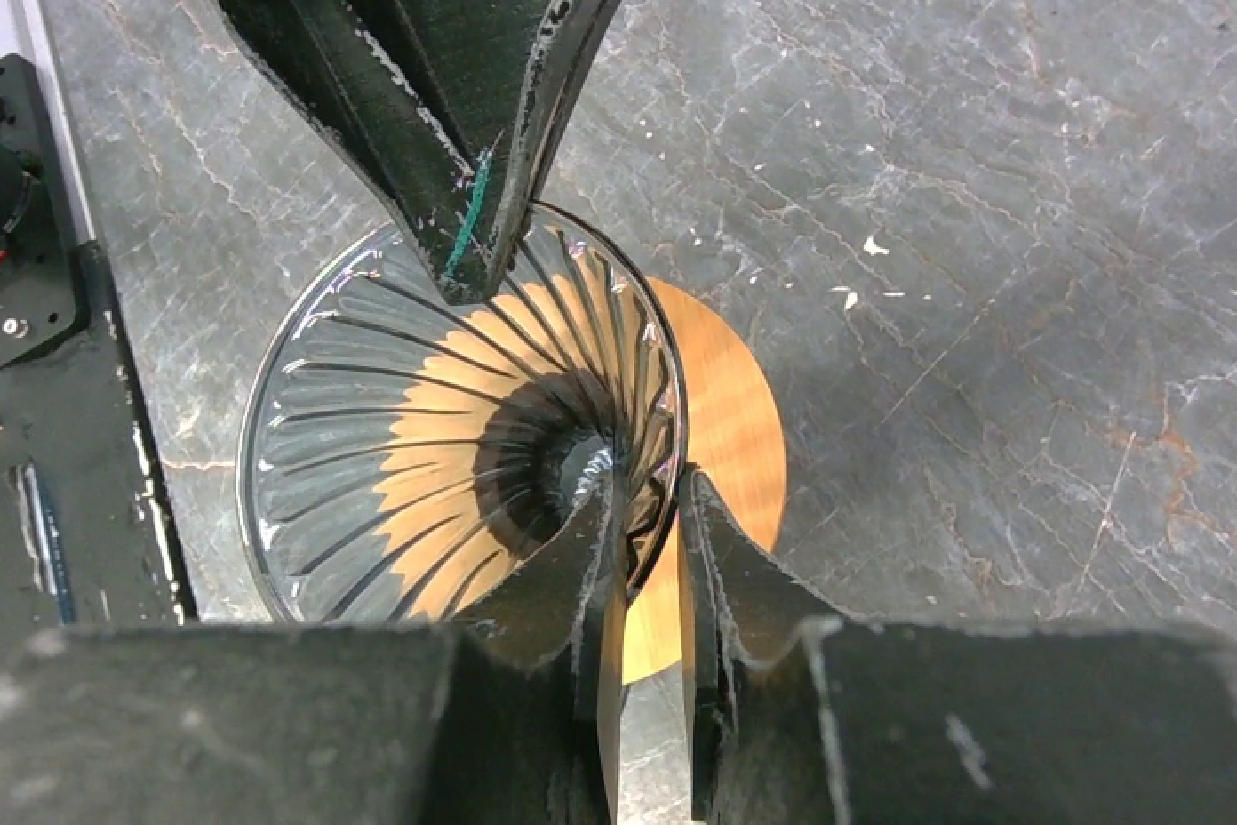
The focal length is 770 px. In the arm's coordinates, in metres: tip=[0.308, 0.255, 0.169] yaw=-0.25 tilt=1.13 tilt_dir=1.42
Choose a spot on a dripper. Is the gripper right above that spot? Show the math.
Dripper: at (375, 415)
Where the gripper would land: (742, 538)
Gap right in the picture: about -0.079 m
Gap up in the picture: about 0.024 m
Picture right, in the arm's axes = (cos(yaw), sin(yaw)) = (cos(-0.25), sin(-0.25)) = (0.969, -0.247)
Picture up, in the arm's axes = (-sin(yaw), cos(yaw)) = (0.247, 0.969)
Move = gap right * picture right + gap up * picture up = -0.079 * (0.969, -0.247) + 0.024 * (0.247, 0.969) = (-0.071, 0.043) m
Goal = tip + move = (0.308, 0.255) + (-0.071, 0.043) = (0.237, 0.298) m
Distance to move = sqrt((-0.071)^2 + 0.043^2) = 0.083 m
Lined up (within 0.02 m)? 0.083 >= 0.02, so no
